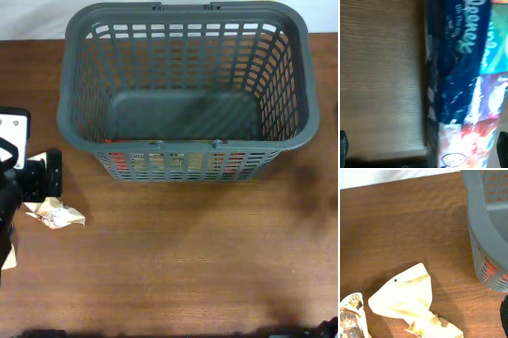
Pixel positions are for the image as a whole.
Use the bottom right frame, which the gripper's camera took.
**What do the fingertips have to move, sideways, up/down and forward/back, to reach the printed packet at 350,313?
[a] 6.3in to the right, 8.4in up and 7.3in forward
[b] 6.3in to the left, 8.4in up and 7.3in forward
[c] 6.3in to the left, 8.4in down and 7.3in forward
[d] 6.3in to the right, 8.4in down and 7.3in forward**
c

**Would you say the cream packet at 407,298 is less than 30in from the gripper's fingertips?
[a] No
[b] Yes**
b

